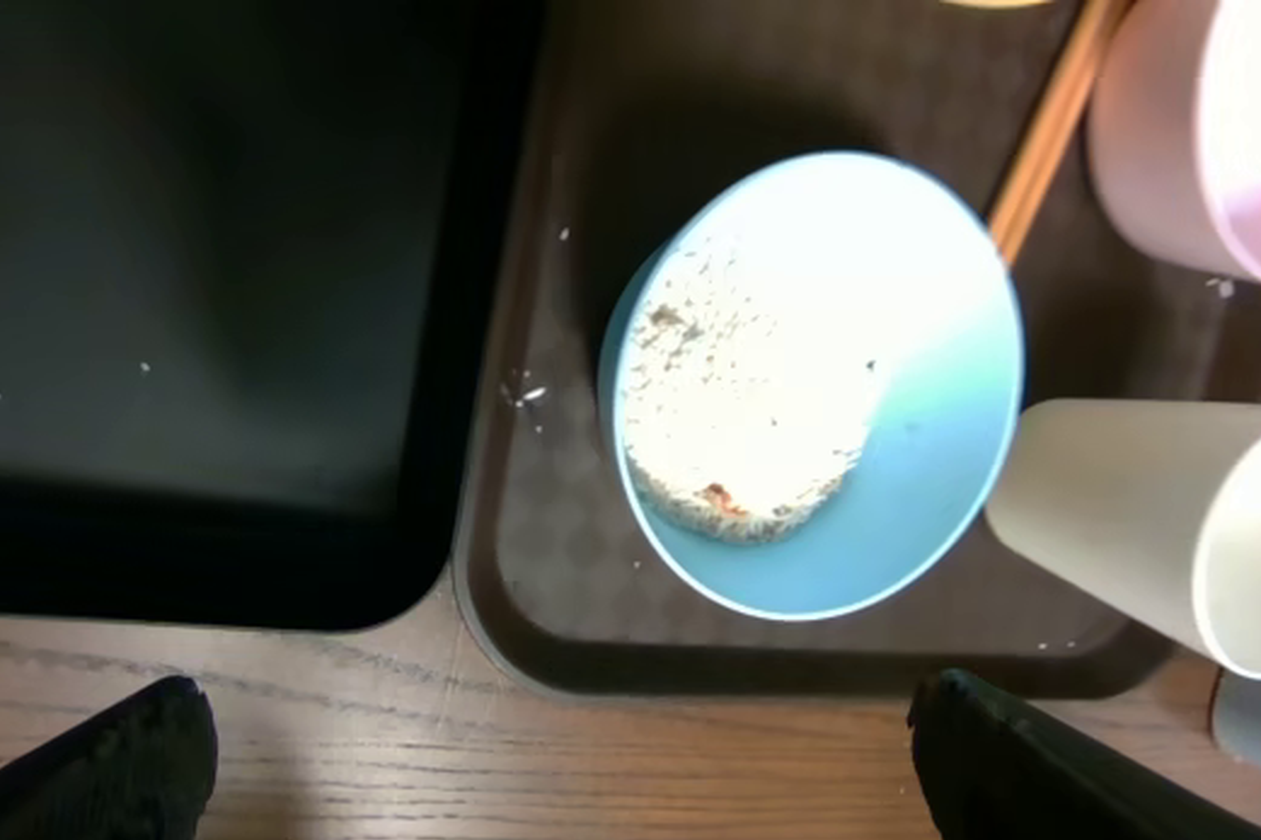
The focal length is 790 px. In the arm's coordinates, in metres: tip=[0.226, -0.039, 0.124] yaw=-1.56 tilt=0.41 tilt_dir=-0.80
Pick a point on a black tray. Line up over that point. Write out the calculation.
Black tray: at (10, 131)
Spot straight below the gripper: (412, 482)
Offset right in the image ≈ -0.090 m
Offset up in the image ≈ 0.087 m
Image right, in the arm's axes = (cos(yaw), sin(yaw)) = (cos(-1.56), sin(-1.56)) = (0.011, -1.000)
Image up, in the arm's axes = (-sin(yaw), cos(yaw)) = (1.000, 0.011)
Move = offset right * image right + offset up * image up = -0.090 * (0.011, -1.000) + 0.087 * (1.000, 0.011) = (0.086, 0.091) m
Target = tip + move = (0.226, -0.039) + (0.086, 0.091) = (0.312, 0.052) m
Length of the move = sqrt(0.086^2 + 0.091^2) = 0.125 m
Lined up before the move (within 0.02 m)? 0.125 >= 0.02, so no
